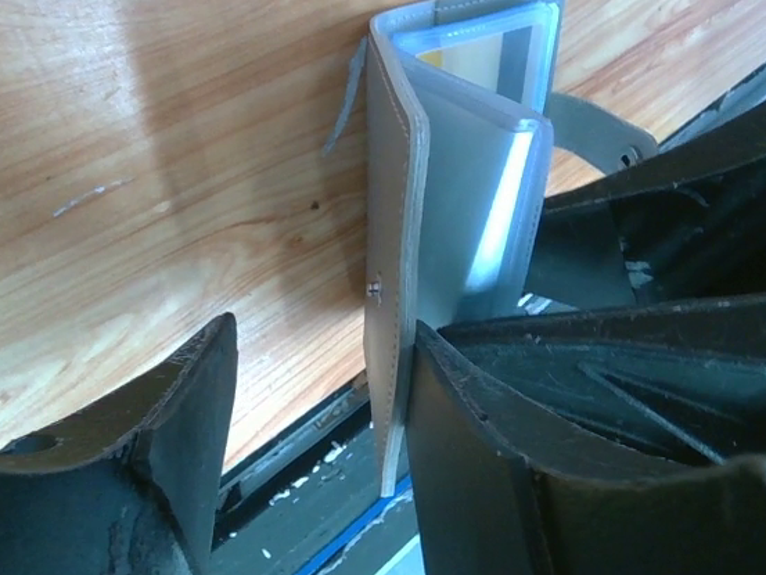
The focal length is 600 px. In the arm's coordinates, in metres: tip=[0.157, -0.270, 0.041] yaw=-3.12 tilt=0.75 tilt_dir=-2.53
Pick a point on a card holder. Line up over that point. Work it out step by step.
Card holder: pixel (461, 130)
Going straight down, the gripper lands at: (242, 273)
Offset right in the picture ≈ 0.028 m
Offset up in the picture ≈ 0.049 m
Picture right, in the arm's axes = (cos(yaw), sin(yaw)) = (cos(-3.12), sin(-3.12)) = (-1.000, -0.022)
Picture up, in the arm's axes = (-sin(yaw), cos(yaw)) = (0.022, -1.000)
Move = offset right × picture right + offset up × picture up = 0.028 × (-1.000, -0.022) + 0.049 × (0.022, -1.000) = (-0.027, -0.050) m
Target = tip + move = (0.157, -0.270) + (-0.027, -0.050) = (0.130, -0.320) m
Distance to move = √((-0.027)² + (-0.050)²) = 0.057 m
Lined up before moving (within 0.02 m)? 0.057 ≥ 0.02, so no
